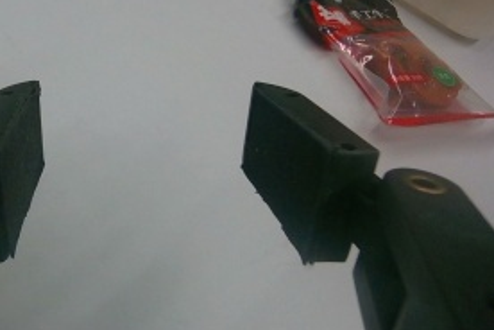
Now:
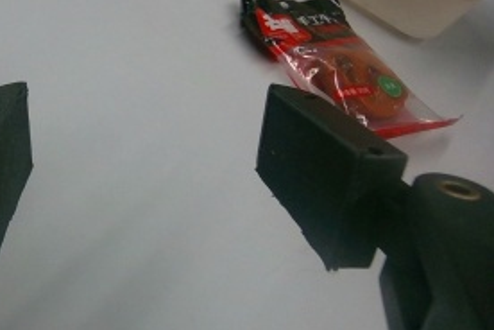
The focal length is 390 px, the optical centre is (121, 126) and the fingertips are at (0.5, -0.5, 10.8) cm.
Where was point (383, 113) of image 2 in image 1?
[436, 101]
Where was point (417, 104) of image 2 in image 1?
[472, 95]
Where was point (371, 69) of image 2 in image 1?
[424, 59]
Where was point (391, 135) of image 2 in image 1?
[442, 122]
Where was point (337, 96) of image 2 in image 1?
[391, 81]
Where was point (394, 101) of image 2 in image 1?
[448, 90]
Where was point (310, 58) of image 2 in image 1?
[364, 46]
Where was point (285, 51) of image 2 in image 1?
[339, 39]
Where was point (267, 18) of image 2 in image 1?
[321, 9]
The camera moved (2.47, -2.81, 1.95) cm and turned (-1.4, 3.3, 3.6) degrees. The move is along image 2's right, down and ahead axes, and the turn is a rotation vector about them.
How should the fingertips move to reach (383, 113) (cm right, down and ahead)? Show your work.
Same point in image 1: (436, 101)
Lens distortion: small
Corrected for the turn = (436, 101) rotated by (1.4, -3.3, -3.6) degrees = (399, 74)
Disparity in y = 74 - 113 = -39 px
Pixels from centre = 74 - 126 = -52 px
Depth = (focal length * move down - pixels from centre * move ahead) / disparity = (390 * (-2.81) - (-52) * 1.95) / (-39) = (-1095.9 - (-101.4)) / (-39) = -994.5 / (-39) = 25.5 cm
Right of the camera ~ 17.3 cm
Down from the camera ~ -0.8 cm
Offset = (right, down, depth) - fingertips = (17.3, -0.8, 25.5) - (0.5, -0.5, 10.8) = (16.8, -0.3, 14.7) cm
Between the fingers? no
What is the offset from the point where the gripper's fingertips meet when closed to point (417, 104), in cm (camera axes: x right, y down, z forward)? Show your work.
Same point in image 1: (472, 95)
Lens distortion: small
Corrected for the turn = (472, 95) rotated by (1.4, -3.3, -3.6) degrees = (431, 67)
Disparity in y = 67 - 104 = -37 px
Pixels from centre = 67 - 126 = -59 px
Depth = (focal length * move down - pixels from centre * move ahead) / disparity = (390 * (-2.81) - (-59) * 1.95) / (-37) = (-1095.9 - (-115.05)) / (-37) = -980.85 / (-37) = 26.5 cm
Right of the camera ~ 20.3 cm
Down from the camera ~ -1.5 cm
Offset = (right, down, depth) - fingertips = (20.3, -1.5, 26.5) - (0.5, -0.5, 10.8) = (19.8, -1.0, 15.7) cm
Between the fingers? no
